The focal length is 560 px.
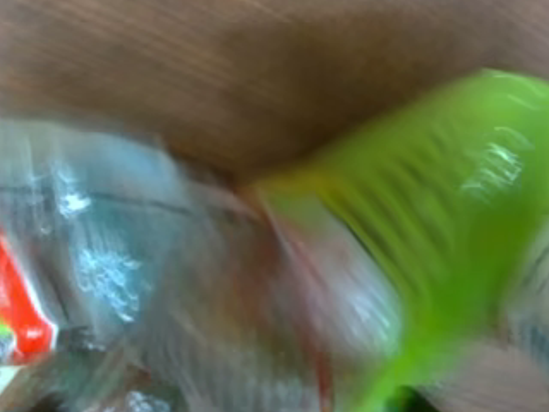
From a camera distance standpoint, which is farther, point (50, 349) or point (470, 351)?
point (470, 351)

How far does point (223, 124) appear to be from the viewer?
0.131 m

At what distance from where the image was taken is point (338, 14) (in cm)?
12.8

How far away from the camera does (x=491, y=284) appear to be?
0.499 ft

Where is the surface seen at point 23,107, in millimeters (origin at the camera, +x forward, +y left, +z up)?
(120, 56, 22)

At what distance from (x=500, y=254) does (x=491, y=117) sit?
36 mm

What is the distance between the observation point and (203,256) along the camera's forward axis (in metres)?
0.133

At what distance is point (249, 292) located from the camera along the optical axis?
0.139 m

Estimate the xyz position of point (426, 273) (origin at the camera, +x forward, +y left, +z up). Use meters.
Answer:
(0.145, -0.039, -0.018)

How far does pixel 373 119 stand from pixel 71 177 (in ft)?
0.239

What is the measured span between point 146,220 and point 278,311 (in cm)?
4.1

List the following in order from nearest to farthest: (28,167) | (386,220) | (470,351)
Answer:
(28,167), (386,220), (470,351)

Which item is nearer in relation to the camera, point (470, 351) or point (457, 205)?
point (457, 205)

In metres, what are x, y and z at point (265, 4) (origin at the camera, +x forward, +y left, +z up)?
(0.123, 0.002, 0.044)

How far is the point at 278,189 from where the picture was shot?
136 millimetres

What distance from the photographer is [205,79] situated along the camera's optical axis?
0.126 meters

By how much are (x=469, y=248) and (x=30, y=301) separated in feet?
0.356

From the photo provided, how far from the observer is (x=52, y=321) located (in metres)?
0.124

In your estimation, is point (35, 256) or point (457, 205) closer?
point (35, 256)

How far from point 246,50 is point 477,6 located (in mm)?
56

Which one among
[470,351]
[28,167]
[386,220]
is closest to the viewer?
[28,167]

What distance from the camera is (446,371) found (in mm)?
177

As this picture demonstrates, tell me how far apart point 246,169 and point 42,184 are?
48mm
